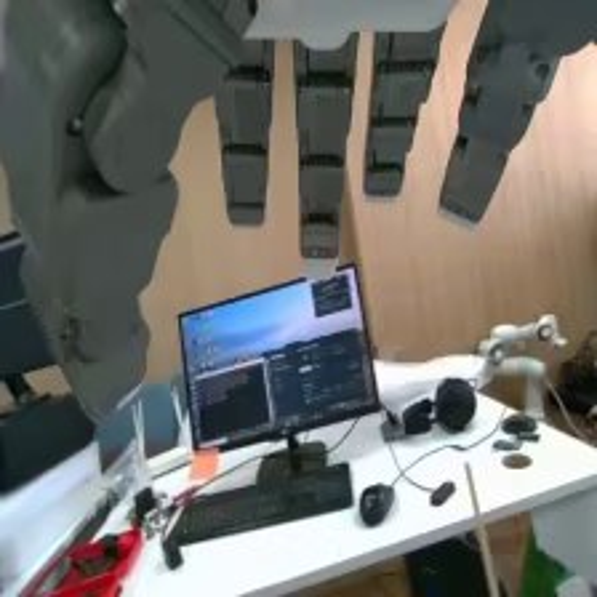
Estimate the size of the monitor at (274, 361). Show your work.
Real span ≈ 51.9 cm
Endpoints: (187, 383), (366, 339)
Span in the image = sqrt((366 - 187)^2 + (383 - 339)^2) = 184 px
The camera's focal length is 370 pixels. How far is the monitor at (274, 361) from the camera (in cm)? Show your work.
Distance from the camera = focal length * real span / span in the image = 370 * 51.9 / 184 = 104.4 cm
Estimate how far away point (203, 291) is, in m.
2.686
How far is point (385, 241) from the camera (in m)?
2.588
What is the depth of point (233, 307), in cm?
106.4
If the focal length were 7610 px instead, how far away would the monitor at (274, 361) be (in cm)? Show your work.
Distance from the camera = focal length * real span / span in the image = 7610 * 51.9 / 184 = 2146.5 cm
